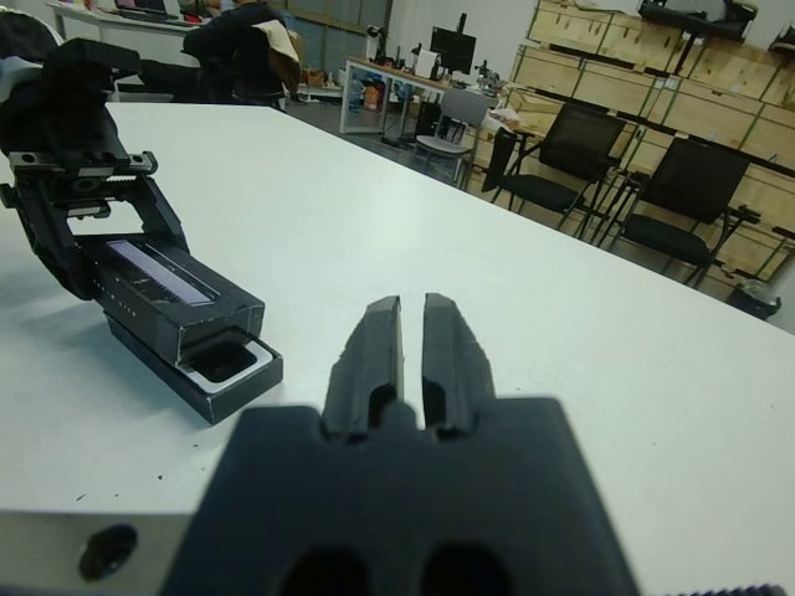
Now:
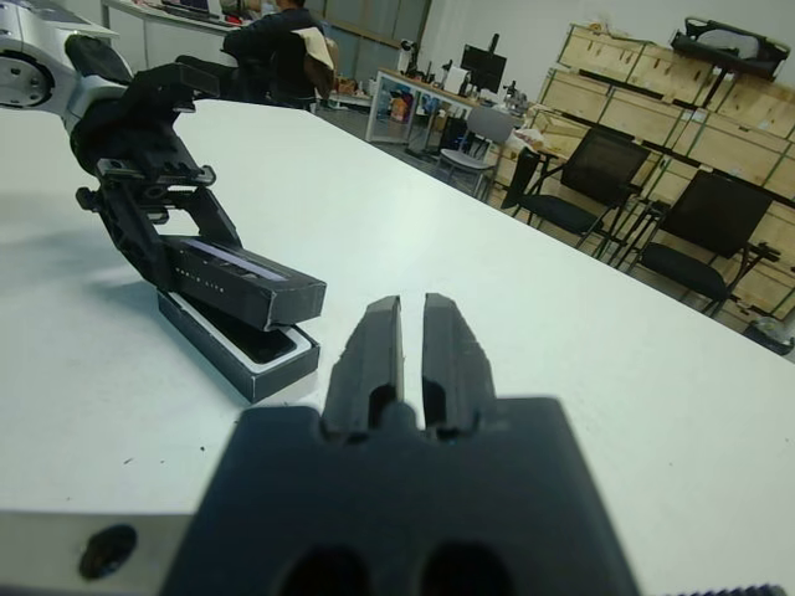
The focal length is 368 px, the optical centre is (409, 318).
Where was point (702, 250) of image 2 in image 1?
[683, 217]
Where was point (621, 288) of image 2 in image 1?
[604, 267]
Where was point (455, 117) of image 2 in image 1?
[429, 102]
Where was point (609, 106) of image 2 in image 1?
[581, 79]
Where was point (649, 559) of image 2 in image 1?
[640, 549]
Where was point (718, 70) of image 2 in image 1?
[687, 35]
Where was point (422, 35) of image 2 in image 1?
[389, 20]
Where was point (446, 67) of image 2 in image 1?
[416, 51]
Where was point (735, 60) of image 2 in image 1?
[704, 23]
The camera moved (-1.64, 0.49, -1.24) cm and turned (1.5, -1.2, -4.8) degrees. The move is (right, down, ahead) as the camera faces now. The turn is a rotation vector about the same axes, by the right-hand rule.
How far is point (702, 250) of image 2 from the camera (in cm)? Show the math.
Match in image 1: (683, 217)
Lens distortion: small
Corrected for the turn = (683, 217) rotated by (-1.5, 1.2, 4.8) degrees = (701, 249)
Disparity in x = 701 - 702 = -1 px, too small to triangulate
Estimated depth ≈ 200.3 cm
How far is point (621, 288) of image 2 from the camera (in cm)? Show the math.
Match in image 1: (604, 267)
Lens distortion: small
Corrected for the turn = (604, 267) rotated by (-1.5, 1.2, 4.8) degrees = (617, 293)
Disparity in y = 293 - 288 = 5 px, too small to triangulate
Estimated depth ≈ 51.9 cm
